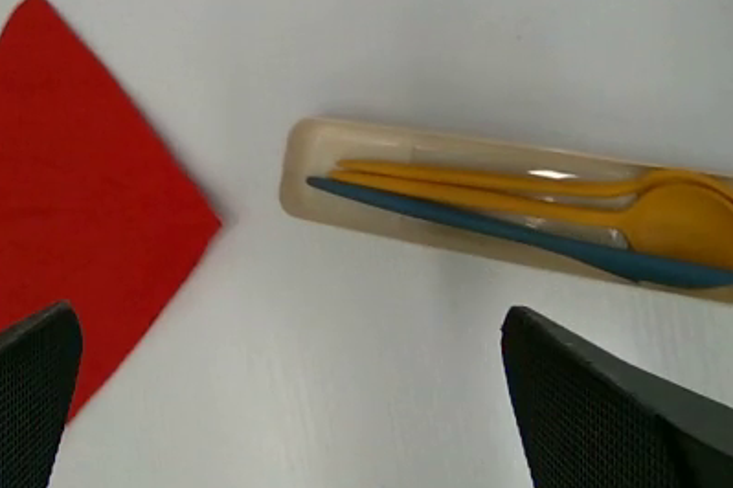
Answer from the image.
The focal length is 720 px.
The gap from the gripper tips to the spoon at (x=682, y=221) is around seven inches.
